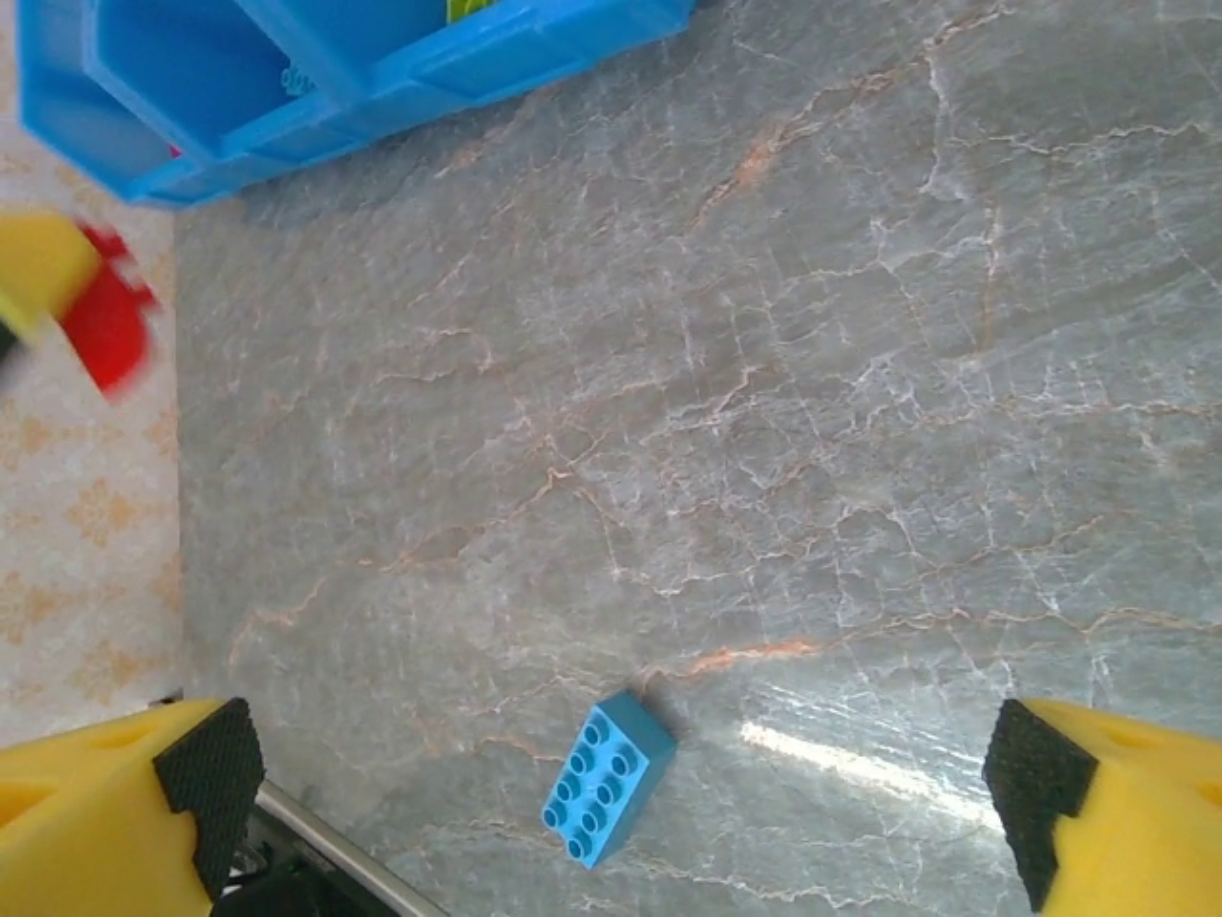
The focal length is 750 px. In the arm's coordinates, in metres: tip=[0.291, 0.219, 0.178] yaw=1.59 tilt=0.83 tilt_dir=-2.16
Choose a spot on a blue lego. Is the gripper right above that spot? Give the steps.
Blue lego: pixel (621, 753)
Spot straight below the gripper: (999, 565)
Error right in the picture ≈ -0.125 m
Error up in the picture ≈ -0.082 m
Picture right, in the arm's axes = (cos(yaw), sin(yaw)) = (cos(1.59), sin(1.59)) = (-0.019, 1.000)
Picture up, in the arm's axes = (-sin(yaw), cos(yaw)) = (-1.000, -0.019)
Move = error right × picture right + error up × picture up = -0.125 × (-0.019, 1.000) + (-0.082) × (-1.000, -0.019) = (0.084, -0.123) m
New position = tip + move = (0.291, 0.219) + (0.084, -0.123) = (0.375, 0.096) m
Distance to move = √(0.084² + (-0.123)²) = 0.149 m
Lined up (within 0.02 m)? 0.149 ≥ 0.02, so no
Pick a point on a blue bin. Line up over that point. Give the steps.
Blue bin: pixel (128, 81)
Spot straight below the gripper: (999, 565)
Error right in the picture ≈ -0.378 m
Error up in the picture ≈ 0.219 m
Picture right, in the arm's axes = (cos(yaw), sin(yaw)) = (cos(1.59), sin(1.59)) = (-0.019, 1.000)
Picture up, in the arm's axes = (-sin(yaw), cos(yaw)) = (-1.000, -0.019)
Move = error right × picture right + error up × picture up = -0.378 × (-0.019, 1.000) + 0.219 × (-1.000, -0.019) = (-0.212, -0.382) m
New position = tip + move = (0.291, 0.219) + (-0.212, -0.382) = (0.079, -0.163) m
Distance to move = √((-0.212)² + (-0.382)²) = 0.437 m
Lined up to begin with (within 0.02 m)? 0.437 ≥ 0.02, so no
